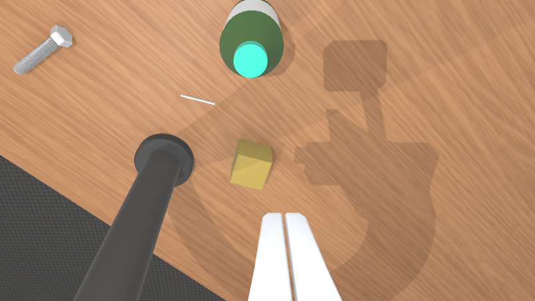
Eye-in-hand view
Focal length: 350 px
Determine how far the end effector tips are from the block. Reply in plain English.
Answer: The gap is 40.6 centimetres.
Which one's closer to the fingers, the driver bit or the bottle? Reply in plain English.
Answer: The bottle, it's closer.
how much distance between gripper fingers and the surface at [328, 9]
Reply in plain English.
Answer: I estimate 40.8 centimetres.
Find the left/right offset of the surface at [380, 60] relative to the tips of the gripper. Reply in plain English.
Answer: 16.9 centimetres to the right or so.
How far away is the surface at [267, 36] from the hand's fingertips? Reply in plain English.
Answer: Estimated at 26.4 centimetres.
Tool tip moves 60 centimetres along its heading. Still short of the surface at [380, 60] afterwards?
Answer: No
